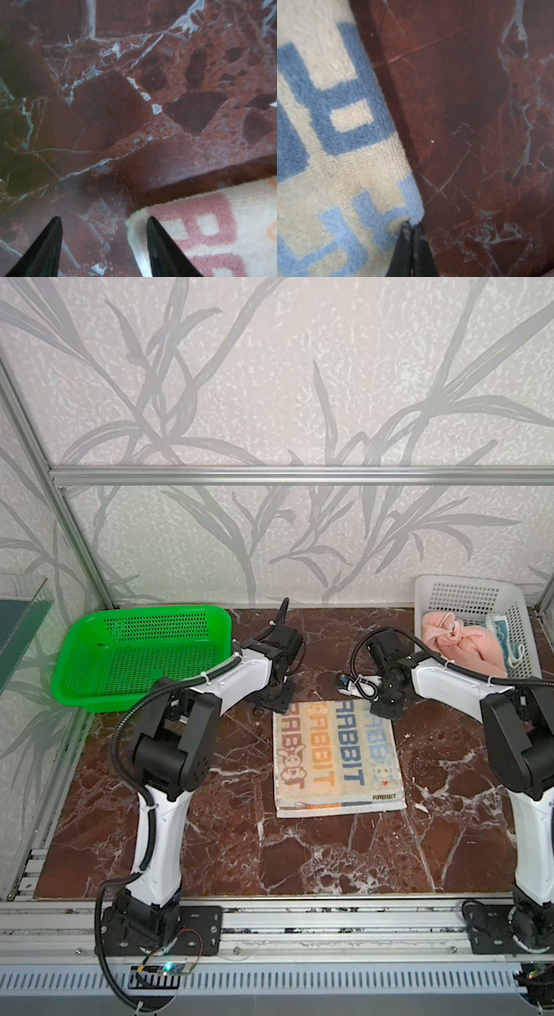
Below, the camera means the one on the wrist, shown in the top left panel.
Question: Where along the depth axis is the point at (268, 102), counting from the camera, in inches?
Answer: Depth: 3.9in.

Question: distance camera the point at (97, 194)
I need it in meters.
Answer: Estimated at 0.107m.

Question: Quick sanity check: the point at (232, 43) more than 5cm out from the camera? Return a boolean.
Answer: True

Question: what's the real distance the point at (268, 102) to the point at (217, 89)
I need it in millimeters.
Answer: Somewhere around 26mm.

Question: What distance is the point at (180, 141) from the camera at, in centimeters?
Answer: Its depth is about 10.1cm.

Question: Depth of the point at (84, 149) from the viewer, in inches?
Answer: Somewhere near 4.0in.

